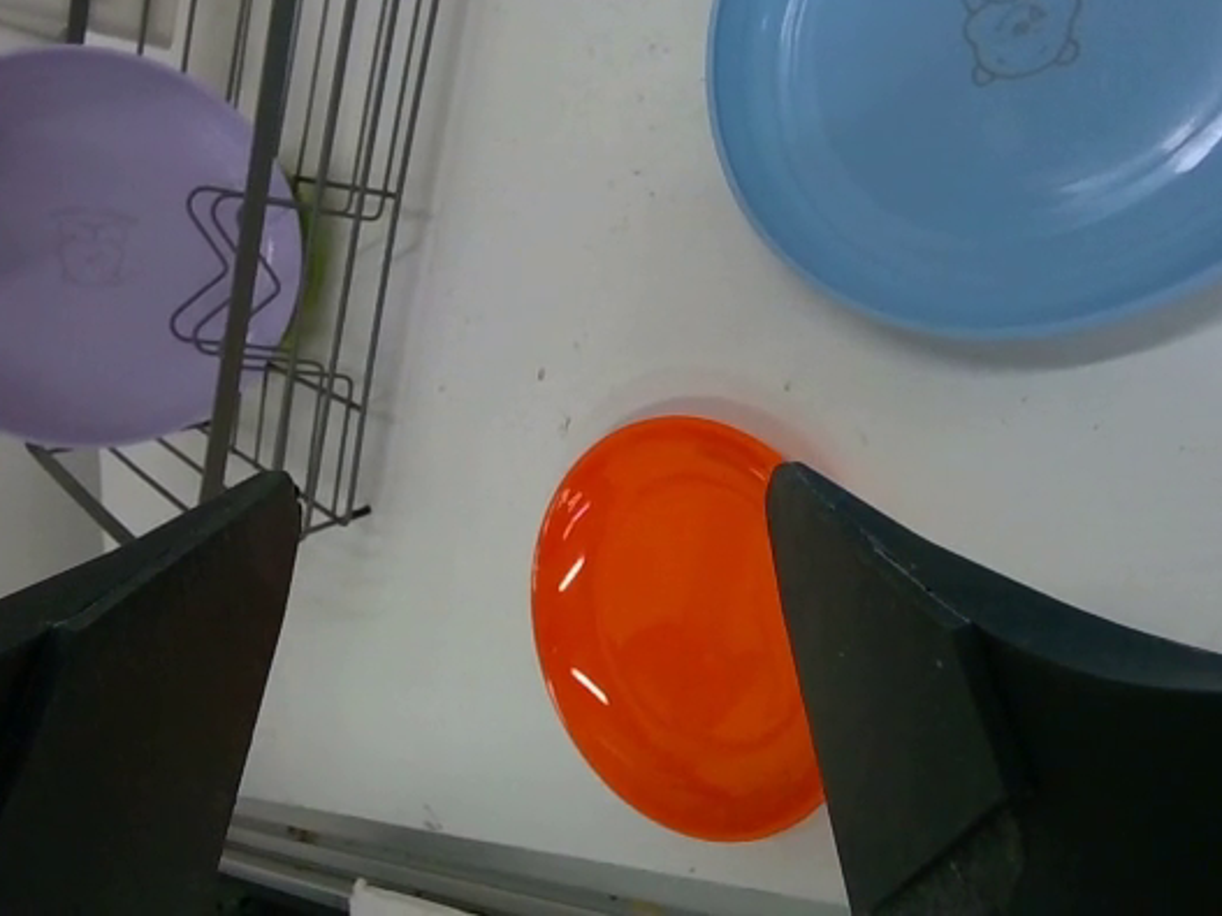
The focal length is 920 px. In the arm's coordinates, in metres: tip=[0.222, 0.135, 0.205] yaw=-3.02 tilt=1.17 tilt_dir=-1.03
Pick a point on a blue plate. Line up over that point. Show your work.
Blue plate: pixel (1005, 63)
Spot straight below the gripper: (971, 476)
Gap right in the image: about 0.022 m
Gap up in the image: about 0.122 m
Image right, in the arm's axes = (cos(yaw), sin(yaw)) = (cos(-3.02), sin(-3.02)) = (-0.993, -0.121)
Image up, in the arm's axes = (-sin(yaw), cos(yaw)) = (0.121, -0.993)
Move = gap right * image right + gap up * image up = 0.022 * (-0.993, -0.121) + 0.122 * (0.121, -0.993) = (-0.007, -0.124) m
New position = tip + move = (0.222, 0.135) + (-0.007, -0.124) = (0.215, 0.011) m
Length of the move = sqrt((-0.007)^2 + (-0.124)^2) = 0.124 m
Lined up to begin with (within 0.02 m)? 0.124 >= 0.02, so no
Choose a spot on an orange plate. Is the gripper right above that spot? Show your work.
Orange plate: pixel (659, 627)
Spot straight below the gripper: (971, 476)
Gap right in the image: about -0.119 m
Gap up in the image: about -0.056 m
Image right, in the arm's axes = (cos(yaw), sin(yaw)) = (cos(-3.02), sin(-3.02)) = (-0.993, -0.121)
Image up, in the arm's axes = (-sin(yaw), cos(yaw)) = (0.121, -0.993)
Move = gap right * image right + gap up * image up = -0.119 * (-0.993, -0.121) + (-0.056) * (0.121, -0.993) = (0.111, 0.070) m
New position = tip + move = (0.222, 0.135) + (0.111, 0.070) = (0.333, 0.205) m
Length of the move = sqrt(0.111^2 + 0.070^2) = 0.131 m
Lined up (within 0.02 m)? 0.131 >= 0.02, so no
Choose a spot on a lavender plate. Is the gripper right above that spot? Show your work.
Lavender plate: pixel (61, 179)
Spot straight below the gripper: (971, 476)
Gap right in the image: about -0.356 m
Gap up in the image: about 0.146 m
Image right, in the arm's axes = (cos(yaw), sin(yaw)) = (cos(-3.02), sin(-3.02)) = (-0.993, -0.121)
Image up, in the arm's axes = (-sin(yaw), cos(yaw)) = (0.121, -0.993)
Move = gap right * image right + gap up * image up = -0.356 * (-0.993, -0.121) + 0.146 * (0.121, -0.993) = (0.371, -0.102) m
New position = tip + move = (0.222, 0.135) + (0.371, -0.102) = (0.593, 0.033) m
Length of the move = sqrt(0.371^2 + (-0.102)^2) = 0.385 m
Lined up (within 0.02 m)? 0.385 >= 0.02, so no
